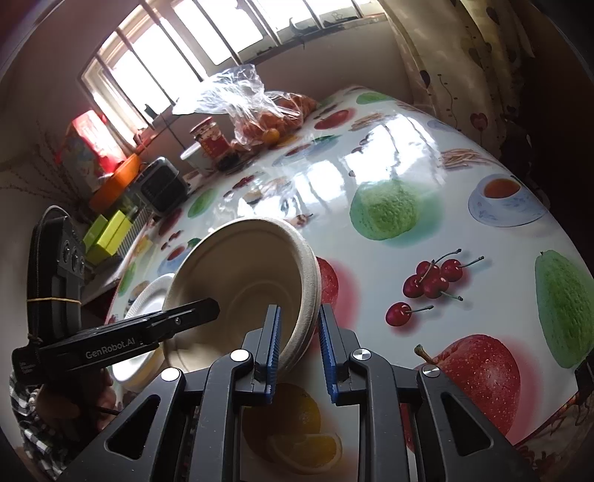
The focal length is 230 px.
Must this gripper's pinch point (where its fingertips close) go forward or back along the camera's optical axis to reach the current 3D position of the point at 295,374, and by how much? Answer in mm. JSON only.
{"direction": "forward", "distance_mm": 20}

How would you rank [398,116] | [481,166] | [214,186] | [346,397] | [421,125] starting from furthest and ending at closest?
[214,186] → [398,116] → [421,125] → [481,166] → [346,397]

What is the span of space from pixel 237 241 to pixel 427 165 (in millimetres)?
212

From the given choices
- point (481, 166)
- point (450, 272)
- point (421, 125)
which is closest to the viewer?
point (450, 272)

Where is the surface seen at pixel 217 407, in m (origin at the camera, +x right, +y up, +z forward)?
(-0.023, -0.045, 0.051)

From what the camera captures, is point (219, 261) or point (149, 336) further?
point (219, 261)

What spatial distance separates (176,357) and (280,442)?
0.313ft

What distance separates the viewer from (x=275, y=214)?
28.8 cm

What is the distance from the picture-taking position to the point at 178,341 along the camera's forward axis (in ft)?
0.477

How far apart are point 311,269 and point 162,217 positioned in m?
0.575

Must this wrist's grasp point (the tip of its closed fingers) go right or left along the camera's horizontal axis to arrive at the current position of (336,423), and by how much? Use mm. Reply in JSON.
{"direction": "right", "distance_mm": 24}

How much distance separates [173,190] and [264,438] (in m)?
0.567

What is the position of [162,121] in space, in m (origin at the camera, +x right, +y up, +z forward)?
(-0.503, 0.486, 0.643)

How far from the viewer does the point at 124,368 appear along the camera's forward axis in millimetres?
210

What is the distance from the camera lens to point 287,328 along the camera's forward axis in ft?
0.508

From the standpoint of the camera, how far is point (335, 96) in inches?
20.44

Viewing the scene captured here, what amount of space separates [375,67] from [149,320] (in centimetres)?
80.3

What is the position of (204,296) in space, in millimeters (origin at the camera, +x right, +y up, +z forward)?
(-78, -39, 181)

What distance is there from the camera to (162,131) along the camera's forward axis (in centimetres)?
66.7

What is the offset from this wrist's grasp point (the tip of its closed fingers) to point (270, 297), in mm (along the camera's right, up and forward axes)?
(-21, 0, 47)

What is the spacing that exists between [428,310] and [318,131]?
0.400 m

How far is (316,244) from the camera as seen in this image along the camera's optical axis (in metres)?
0.222

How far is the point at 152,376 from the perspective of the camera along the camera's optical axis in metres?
0.182

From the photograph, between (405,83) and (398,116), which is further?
(405,83)

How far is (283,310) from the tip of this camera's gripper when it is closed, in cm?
3.8

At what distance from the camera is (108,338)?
8.3 cm

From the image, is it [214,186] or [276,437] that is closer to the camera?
[276,437]
